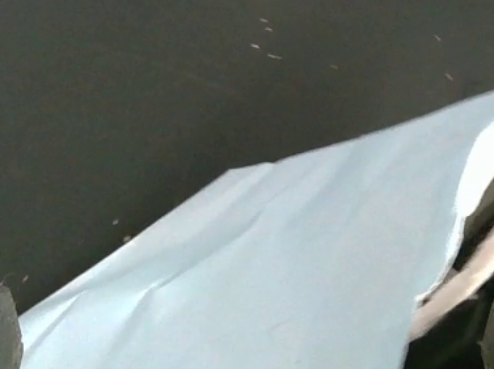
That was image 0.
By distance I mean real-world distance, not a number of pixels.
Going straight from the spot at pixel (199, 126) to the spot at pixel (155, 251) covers 13.5 centimetres.
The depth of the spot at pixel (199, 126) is 47.9 centimetres.
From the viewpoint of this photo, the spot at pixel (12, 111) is 46.1 centimetres away.
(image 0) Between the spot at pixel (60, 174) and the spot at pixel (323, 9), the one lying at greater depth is the spot at pixel (323, 9).
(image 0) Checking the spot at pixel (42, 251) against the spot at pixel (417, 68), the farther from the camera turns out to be the spot at pixel (417, 68).
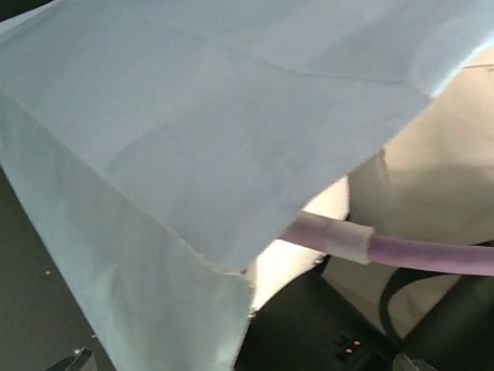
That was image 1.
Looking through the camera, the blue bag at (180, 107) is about 13.5 centimetres away.
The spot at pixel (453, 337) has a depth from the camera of 14.1 centimetres.
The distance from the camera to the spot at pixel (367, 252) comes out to 12.0 centimetres.
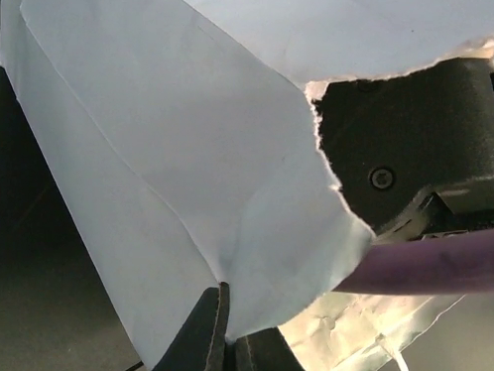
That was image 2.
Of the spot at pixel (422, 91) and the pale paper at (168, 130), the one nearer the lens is the spot at pixel (422, 91).
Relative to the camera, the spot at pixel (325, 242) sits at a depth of 7.8 centimetres.
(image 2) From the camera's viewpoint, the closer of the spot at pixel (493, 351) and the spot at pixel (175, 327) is the spot at pixel (175, 327).
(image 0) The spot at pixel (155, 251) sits 40.0 centimetres from the camera.
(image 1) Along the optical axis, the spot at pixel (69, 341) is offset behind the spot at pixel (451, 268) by 25.0 centimetres.
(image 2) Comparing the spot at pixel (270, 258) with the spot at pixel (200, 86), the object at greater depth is the spot at pixel (200, 86).
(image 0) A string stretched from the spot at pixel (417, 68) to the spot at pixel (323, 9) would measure 12.6 centimetres.
